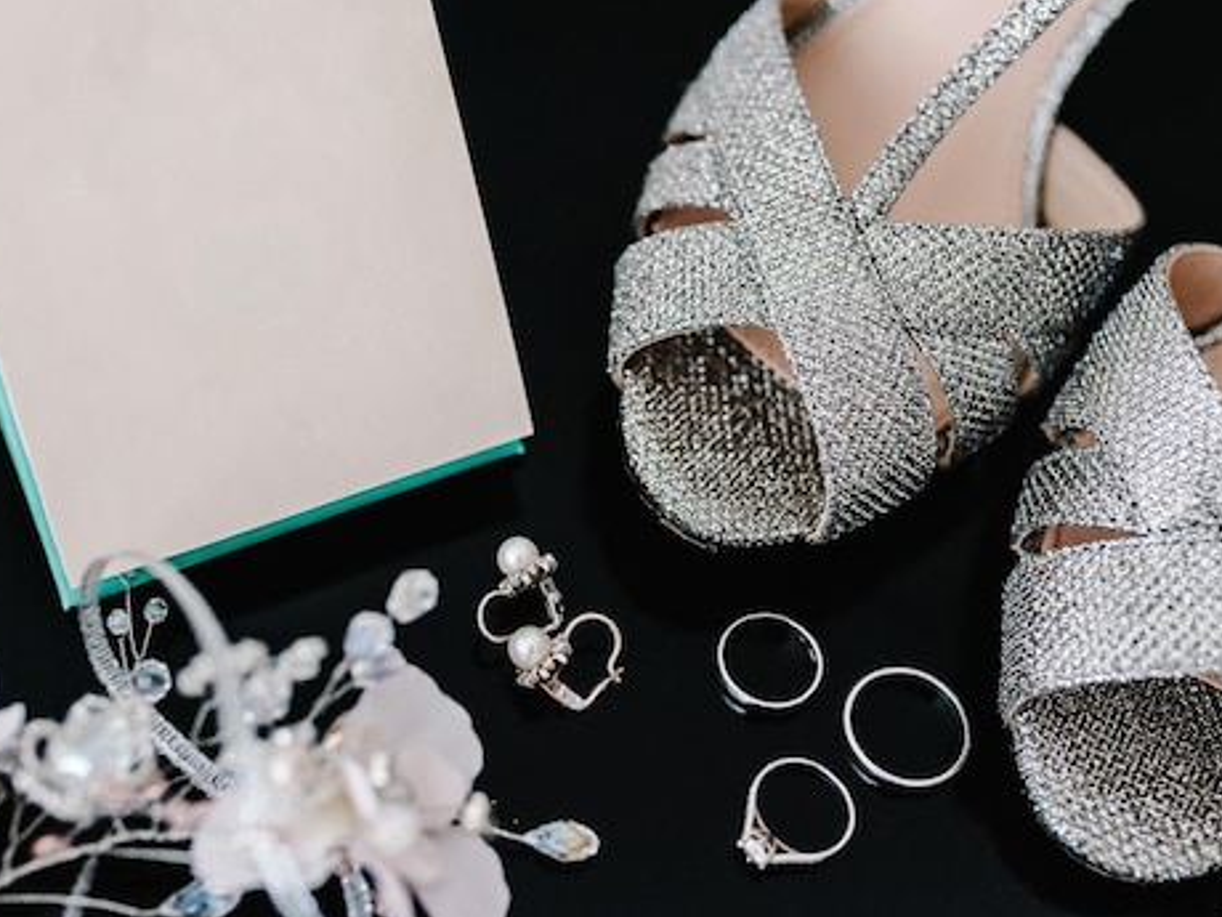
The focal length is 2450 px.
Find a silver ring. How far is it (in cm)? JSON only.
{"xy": [893, 774], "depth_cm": 40.4}
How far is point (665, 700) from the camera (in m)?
0.408
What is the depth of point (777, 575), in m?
0.423
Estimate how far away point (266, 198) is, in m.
0.393
